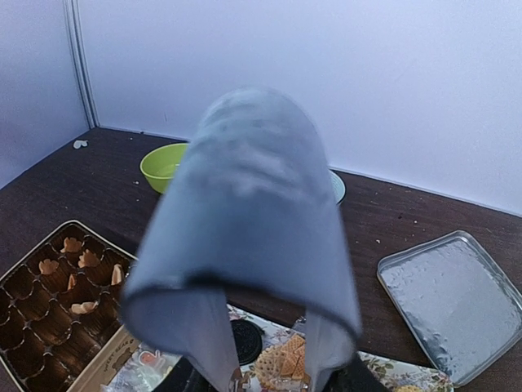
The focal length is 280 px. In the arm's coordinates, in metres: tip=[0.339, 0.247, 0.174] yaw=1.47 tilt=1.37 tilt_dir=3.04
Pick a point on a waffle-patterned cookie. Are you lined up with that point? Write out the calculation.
Waffle-patterned cookie: pixel (283, 358)
Where the gripper would land if it went straight down: below the image
Error right in the image ≈ 0.013 m
Error up in the image ≈ 0.051 m
Image right, in the arm's axes = (cos(yaw), sin(yaw)) = (cos(1.47), sin(1.47)) = (0.101, 0.995)
Image up, in the arm's axes = (-sin(yaw), cos(yaw)) = (-0.995, 0.101)
Move = error right × image right + error up × image up = 0.013 × (0.101, 0.995) + 0.051 × (-0.995, 0.101) = (-0.049, 0.018) m
Goal = tip + move = (0.339, 0.247) + (-0.049, 0.018) = (0.290, 0.265) m
Length of the move = √((-0.049)² + 0.018²) = 0.052 m
Lined up (within 0.02 m)? 0.052 ≥ 0.02, so no
